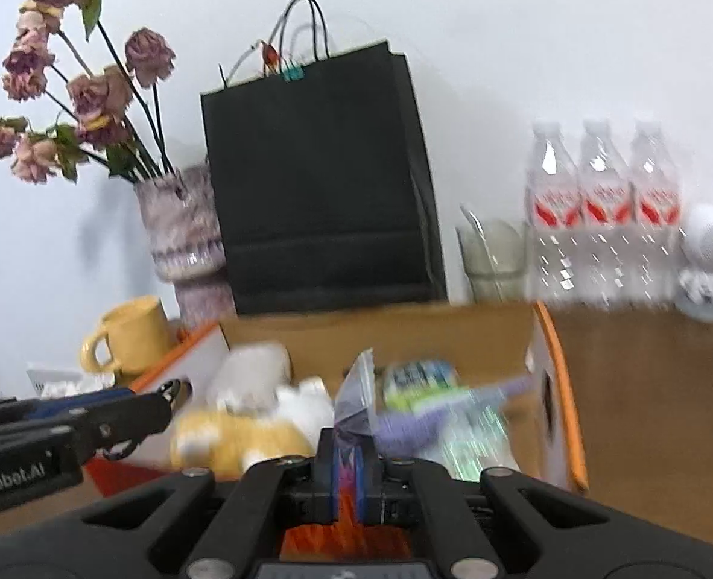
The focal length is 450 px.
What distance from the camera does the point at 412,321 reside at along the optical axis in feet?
1.342

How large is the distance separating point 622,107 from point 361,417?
0.524 metres

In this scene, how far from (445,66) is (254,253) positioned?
0.334 m

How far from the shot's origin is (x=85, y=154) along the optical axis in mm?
527

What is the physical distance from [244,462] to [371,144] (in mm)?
333

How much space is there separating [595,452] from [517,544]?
27.0cm

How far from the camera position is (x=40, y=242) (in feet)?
2.868

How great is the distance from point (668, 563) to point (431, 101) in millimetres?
552

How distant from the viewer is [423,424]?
0.883 feet

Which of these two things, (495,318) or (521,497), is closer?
(521,497)

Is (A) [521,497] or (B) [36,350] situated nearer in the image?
(A) [521,497]

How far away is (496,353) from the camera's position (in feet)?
1.302

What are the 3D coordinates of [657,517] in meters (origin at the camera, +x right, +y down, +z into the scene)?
(0.191, 0.136, 0.207)

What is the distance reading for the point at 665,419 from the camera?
28.9 centimetres

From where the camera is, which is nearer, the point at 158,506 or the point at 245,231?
the point at 158,506

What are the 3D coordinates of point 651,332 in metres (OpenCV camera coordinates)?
(0.331, 0.039, 0.422)

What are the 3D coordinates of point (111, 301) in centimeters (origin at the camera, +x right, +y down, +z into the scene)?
(-51.3, 1.6, 84.4)

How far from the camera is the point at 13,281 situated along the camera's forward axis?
0.977 metres

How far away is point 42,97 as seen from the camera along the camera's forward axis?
2.346ft

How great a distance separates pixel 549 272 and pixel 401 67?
0.293 m

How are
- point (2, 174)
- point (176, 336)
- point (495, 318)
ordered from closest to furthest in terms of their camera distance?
point (495, 318) < point (176, 336) < point (2, 174)

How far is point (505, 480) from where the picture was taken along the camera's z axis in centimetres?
8.3

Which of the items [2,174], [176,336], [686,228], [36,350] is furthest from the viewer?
[36,350]
